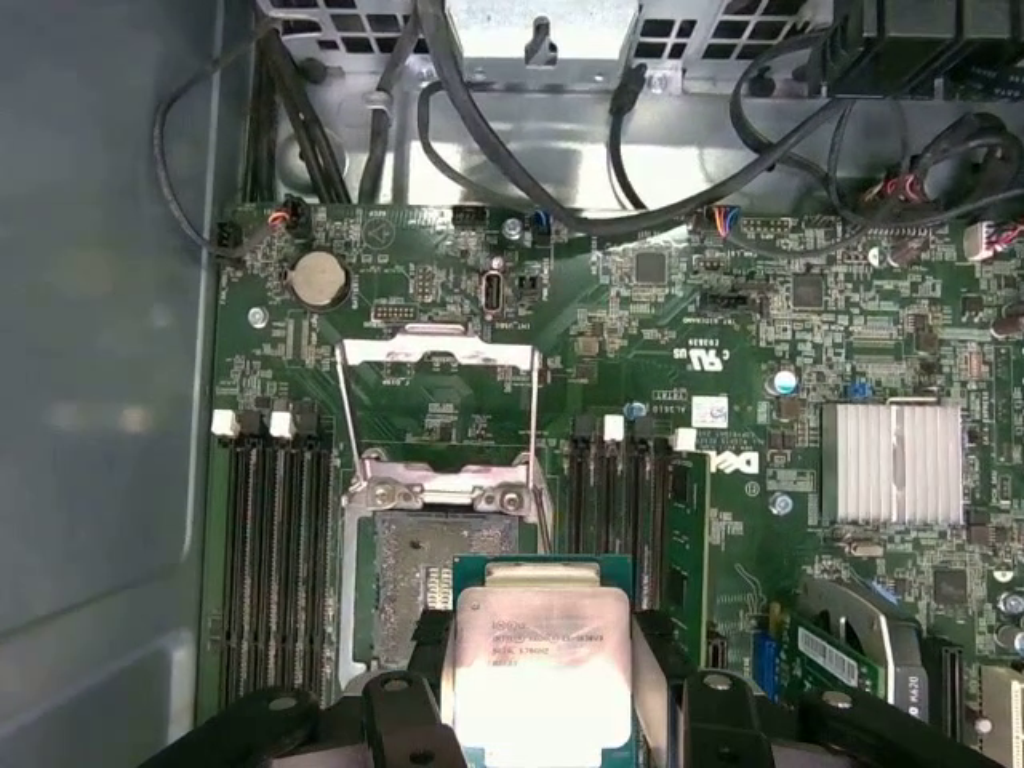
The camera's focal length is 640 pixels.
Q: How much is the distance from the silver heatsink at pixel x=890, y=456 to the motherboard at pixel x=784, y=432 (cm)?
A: Straight line: 3.5 cm.
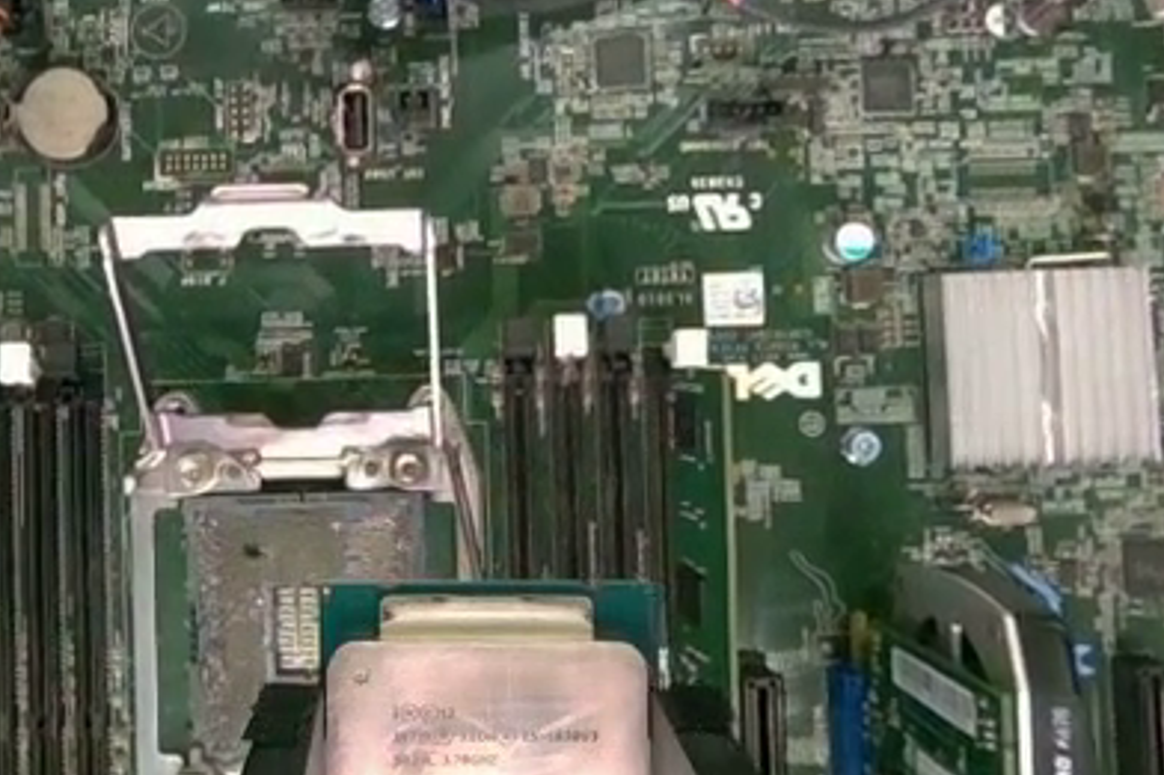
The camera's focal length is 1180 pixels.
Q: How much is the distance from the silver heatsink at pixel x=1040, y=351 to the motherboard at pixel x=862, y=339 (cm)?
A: Straight line: 3.5 cm.
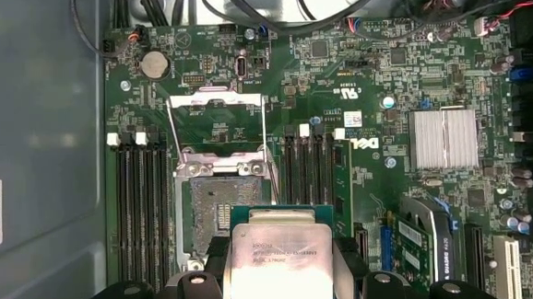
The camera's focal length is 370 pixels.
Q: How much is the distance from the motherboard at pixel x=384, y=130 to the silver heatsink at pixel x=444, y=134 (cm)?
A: Straight line: 4.0 cm.
